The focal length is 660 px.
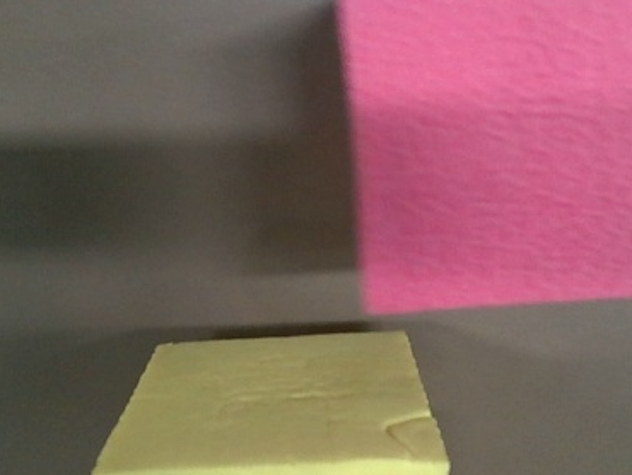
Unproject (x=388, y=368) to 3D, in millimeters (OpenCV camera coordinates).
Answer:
(16, 29, 144)

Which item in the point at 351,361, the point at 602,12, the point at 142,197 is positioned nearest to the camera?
the point at 602,12

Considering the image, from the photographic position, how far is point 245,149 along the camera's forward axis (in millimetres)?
172

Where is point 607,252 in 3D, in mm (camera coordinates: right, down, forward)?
(50, 3, 113)

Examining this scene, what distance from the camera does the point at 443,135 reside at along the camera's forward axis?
0.11 meters

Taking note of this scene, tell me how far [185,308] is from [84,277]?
0.03m

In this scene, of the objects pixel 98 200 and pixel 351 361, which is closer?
pixel 351 361

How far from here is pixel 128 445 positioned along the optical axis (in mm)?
116

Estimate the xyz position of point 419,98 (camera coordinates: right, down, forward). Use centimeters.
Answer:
(1.7, -2.2, 10.7)

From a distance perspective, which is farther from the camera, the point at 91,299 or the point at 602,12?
the point at 91,299

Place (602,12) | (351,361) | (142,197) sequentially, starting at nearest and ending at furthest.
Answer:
1. (602,12)
2. (351,361)
3. (142,197)

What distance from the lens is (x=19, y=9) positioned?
0.542ft

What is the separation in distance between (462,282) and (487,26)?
0.04 metres

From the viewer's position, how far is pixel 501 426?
19.1 centimetres

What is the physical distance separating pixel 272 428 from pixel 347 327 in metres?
0.07

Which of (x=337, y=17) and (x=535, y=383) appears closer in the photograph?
(x=337, y=17)

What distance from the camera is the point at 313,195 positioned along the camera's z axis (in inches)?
6.86

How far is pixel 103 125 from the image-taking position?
17.2 cm

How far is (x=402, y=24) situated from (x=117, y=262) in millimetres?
111

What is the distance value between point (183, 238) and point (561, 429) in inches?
4.79

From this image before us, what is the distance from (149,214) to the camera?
0.18 metres

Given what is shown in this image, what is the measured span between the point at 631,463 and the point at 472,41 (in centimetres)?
14.8

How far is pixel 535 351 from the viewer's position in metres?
0.18
